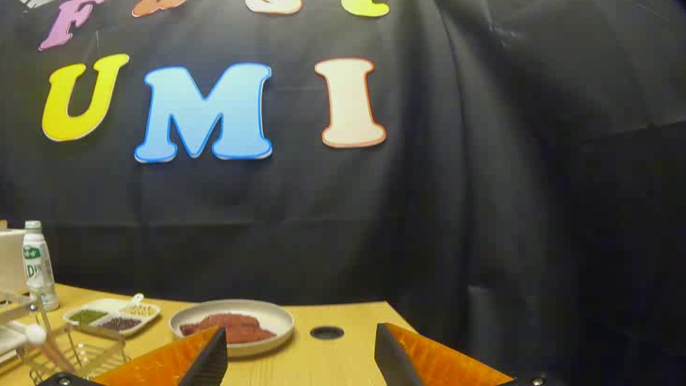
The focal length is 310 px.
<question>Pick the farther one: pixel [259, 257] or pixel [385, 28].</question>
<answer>pixel [385, 28]</answer>
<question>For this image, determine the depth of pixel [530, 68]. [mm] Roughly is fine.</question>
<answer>approximately 569 mm</answer>
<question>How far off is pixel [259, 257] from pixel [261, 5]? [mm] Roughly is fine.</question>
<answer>approximately 842 mm</answer>
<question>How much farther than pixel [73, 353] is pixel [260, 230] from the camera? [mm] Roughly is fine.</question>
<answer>approximately 447 mm</answer>
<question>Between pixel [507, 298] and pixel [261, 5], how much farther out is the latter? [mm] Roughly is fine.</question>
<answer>approximately 184 mm</answer>
